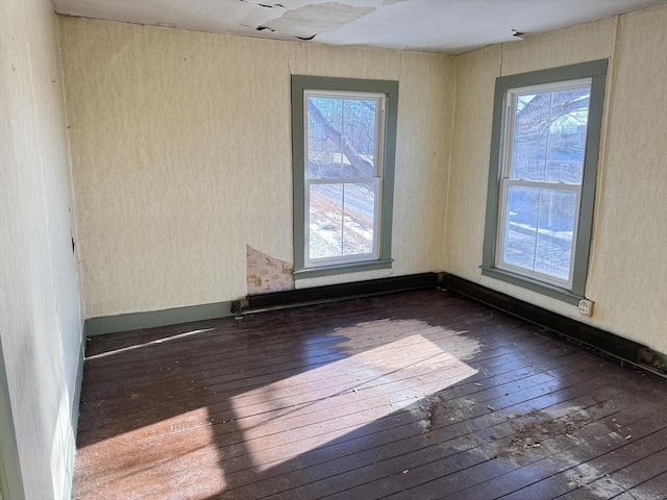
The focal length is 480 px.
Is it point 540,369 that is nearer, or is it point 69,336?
point 69,336

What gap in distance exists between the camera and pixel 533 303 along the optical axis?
4137 mm

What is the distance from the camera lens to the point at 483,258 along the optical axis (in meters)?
4.67

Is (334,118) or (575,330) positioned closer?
(575,330)

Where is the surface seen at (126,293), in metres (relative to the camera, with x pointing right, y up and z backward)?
(-1.67, -0.35, -3.87)

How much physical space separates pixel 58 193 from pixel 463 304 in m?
3.51

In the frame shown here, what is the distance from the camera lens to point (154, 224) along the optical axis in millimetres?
3859

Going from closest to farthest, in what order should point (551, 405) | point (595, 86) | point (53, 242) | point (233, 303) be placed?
1. point (53, 242)
2. point (551, 405)
3. point (595, 86)
4. point (233, 303)

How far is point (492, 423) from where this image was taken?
2.65m

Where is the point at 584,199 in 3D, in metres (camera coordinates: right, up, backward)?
(1.90, 0.38, -3.62)

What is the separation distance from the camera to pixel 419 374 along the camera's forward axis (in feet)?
10.5

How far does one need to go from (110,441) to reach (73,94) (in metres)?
2.46

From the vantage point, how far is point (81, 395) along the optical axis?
289 cm

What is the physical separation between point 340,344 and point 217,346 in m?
0.94

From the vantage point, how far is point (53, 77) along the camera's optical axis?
9.66 feet

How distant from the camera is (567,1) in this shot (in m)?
2.95

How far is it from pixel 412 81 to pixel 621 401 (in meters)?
3.27

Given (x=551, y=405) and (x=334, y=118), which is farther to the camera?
(x=334, y=118)

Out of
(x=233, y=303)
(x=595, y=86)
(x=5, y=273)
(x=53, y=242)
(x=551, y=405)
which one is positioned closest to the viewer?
(x=5, y=273)

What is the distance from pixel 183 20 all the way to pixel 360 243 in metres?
2.48

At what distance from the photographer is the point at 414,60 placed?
4.63m

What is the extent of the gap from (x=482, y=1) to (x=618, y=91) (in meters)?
1.21

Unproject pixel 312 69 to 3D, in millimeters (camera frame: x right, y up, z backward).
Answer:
(-187, 1587, -4191)
